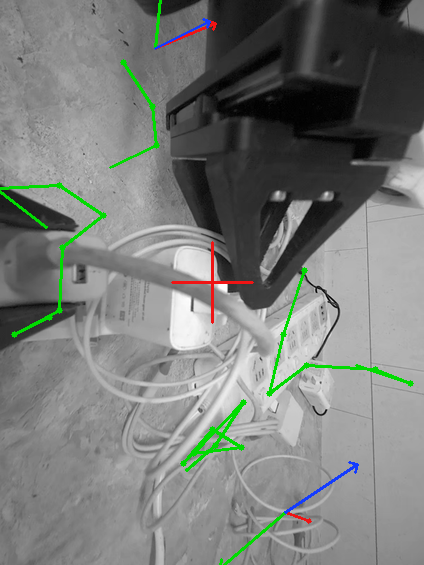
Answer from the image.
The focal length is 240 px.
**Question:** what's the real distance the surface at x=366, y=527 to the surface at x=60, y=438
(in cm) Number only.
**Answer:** 54.5

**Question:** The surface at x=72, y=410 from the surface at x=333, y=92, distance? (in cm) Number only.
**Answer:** 19.6

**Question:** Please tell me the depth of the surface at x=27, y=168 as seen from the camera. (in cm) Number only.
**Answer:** 13.4

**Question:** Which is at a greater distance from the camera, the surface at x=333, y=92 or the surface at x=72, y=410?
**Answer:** surface at x=72, y=410

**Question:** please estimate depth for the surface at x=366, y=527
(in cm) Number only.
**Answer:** 44.8

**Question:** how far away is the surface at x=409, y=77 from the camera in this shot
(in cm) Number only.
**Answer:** 6.2

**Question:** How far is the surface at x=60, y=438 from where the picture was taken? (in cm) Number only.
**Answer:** 14.7

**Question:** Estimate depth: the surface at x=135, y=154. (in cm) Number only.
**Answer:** 19.0

